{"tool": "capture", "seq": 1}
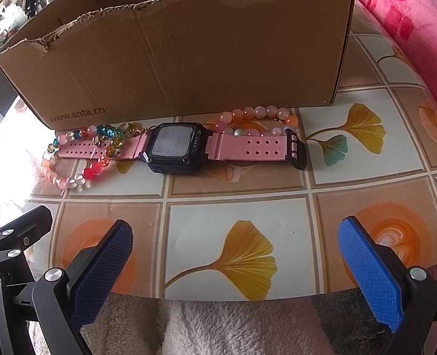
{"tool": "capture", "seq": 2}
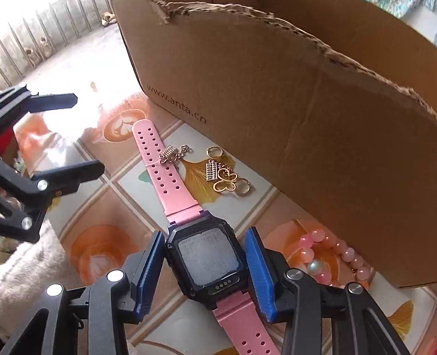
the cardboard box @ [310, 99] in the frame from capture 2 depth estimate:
7.7 centimeters
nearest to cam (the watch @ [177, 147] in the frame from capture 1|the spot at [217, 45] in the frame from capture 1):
the spot at [217, 45] in the frame from capture 1
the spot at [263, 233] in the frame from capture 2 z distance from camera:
14.1 centimeters
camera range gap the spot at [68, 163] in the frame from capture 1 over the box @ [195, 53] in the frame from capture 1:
6.9 centimeters
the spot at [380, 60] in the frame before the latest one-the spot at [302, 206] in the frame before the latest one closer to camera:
the spot at [302, 206] in the frame before the latest one
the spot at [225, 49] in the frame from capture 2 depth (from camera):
8.8 centimeters
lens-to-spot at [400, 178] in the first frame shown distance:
15.1 centimeters
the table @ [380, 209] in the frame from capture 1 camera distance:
14.5 centimeters
